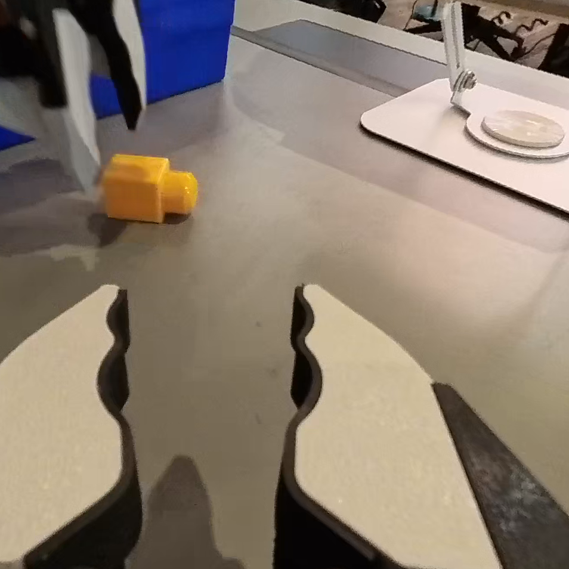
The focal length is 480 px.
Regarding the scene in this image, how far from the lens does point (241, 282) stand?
0.932 feet

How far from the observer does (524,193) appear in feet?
1.25

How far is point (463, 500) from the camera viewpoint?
0.07 meters

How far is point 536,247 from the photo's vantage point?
0.34m

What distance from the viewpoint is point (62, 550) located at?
0.06 meters

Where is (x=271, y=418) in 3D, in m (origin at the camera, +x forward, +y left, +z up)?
(0.216, 0.009, -0.062)

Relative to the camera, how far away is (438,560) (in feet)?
0.21

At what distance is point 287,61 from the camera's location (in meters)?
0.57

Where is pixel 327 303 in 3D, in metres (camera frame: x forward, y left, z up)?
(0.119, -0.009, -0.005)

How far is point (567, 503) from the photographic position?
206mm

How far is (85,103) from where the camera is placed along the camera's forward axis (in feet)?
0.81

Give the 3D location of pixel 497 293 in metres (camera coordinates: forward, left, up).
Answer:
(0.300, -0.117, -0.007)
